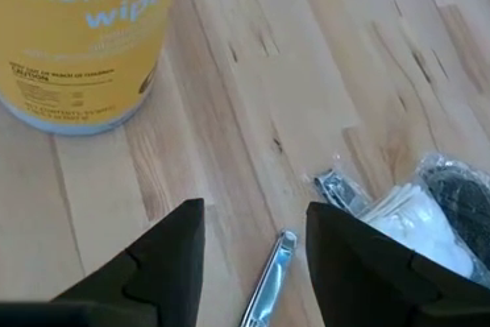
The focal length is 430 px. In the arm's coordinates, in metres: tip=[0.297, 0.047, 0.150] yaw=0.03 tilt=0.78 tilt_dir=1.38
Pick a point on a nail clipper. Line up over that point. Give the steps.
Nail clipper: pixel (264, 293)
Going straight down, the gripper lands at: (175, 275)
Gap right in the picture ≈ 0.054 m
Gap up in the picture ≈ -0.010 m
Picture right, in the arm's axes = (cos(yaw), sin(yaw)) = (cos(0.03), sin(0.03)) = (1.000, 0.030)
Picture up, in the arm's axes = (-sin(yaw), cos(yaw)) = (-0.030, 1.000)
Move = gap right · picture right + gap up · picture up = 0.054 · (1.000, 0.030) + (-0.010) · (-0.030, 1.000) = (0.054, -0.008) m
Goal = tip + move = (0.297, 0.047) + (0.054, -0.008) = (0.351, 0.039) m
Distance to move = √(0.054² + (-0.008)²) = 0.055 m
Lined up before the move (within 0.02 m)? 0.055 ≥ 0.02, so no
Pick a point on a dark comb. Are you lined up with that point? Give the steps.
Dark comb: pixel (472, 211)
Going straight down, the gripper lands at: (175, 275)
Gap right in the picture ≈ 0.215 m
Gap up in the picture ≈ 0.049 m
Picture right, in the arm's axes = (cos(yaw), sin(yaw)) = (cos(0.03), sin(0.03)) = (1.000, 0.030)
Picture up, in the arm's axes = (-sin(yaw), cos(yaw)) = (-0.030, 1.000)
Move = gap right · picture right + gap up · picture up = 0.215 · (1.000, 0.030) + 0.049 · (-0.030, 1.000) = (0.214, 0.055) m
Goal = tip + move = (0.297, 0.047) + (0.214, 0.055) = (0.511, 0.102) m
Distance to move = √(0.214² + 0.055²) = 0.221 m
Lined up (within 0.02 m)? 0.221 ≥ 0.02, so no
